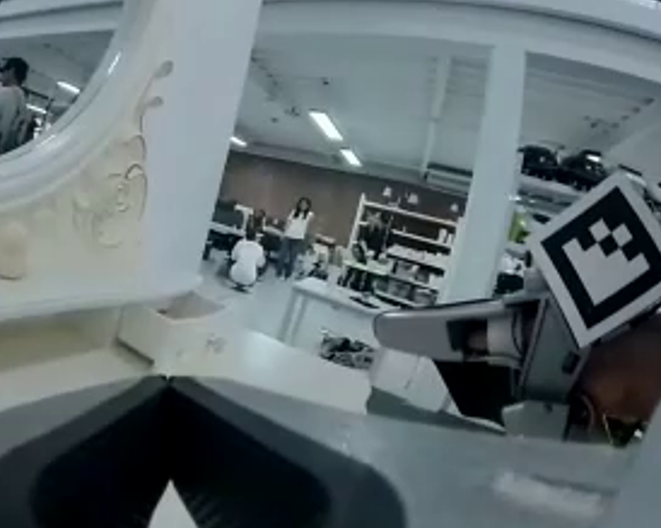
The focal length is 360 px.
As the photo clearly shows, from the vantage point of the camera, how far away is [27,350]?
1.003ft

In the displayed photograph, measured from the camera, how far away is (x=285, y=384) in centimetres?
52.4

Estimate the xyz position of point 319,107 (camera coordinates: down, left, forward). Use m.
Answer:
(-1.866, 0.039, 4.312)

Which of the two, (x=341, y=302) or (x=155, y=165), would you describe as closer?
(x=155, y=165)

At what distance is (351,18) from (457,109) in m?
1.713

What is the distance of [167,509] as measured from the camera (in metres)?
0.236

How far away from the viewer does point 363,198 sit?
196.68 inches

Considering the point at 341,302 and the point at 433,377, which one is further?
the point at 341,302

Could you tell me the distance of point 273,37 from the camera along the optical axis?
2704 mm

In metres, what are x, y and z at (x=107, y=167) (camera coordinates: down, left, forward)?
(-0.124, 0.286, 0.406)

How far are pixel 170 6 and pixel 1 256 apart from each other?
42.6cm

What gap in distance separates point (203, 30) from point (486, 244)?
230.4 cm

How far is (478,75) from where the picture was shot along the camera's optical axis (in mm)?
2949

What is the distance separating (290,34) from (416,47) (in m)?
0.959

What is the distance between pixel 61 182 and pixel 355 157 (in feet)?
15.820

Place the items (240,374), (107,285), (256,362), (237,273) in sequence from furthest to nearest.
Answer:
(237,273)
(256,362)
(240,374)
(107,285)

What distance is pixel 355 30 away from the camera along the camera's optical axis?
2457mm

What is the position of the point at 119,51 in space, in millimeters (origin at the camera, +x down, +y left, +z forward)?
(-287, 261, 376)

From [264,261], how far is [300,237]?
580 mm

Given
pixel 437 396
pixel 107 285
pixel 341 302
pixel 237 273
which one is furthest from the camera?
pixel 237 273

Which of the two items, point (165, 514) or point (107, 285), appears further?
point (107, 285)

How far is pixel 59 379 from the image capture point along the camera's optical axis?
0.298 meters

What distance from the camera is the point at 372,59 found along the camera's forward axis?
2954 mm
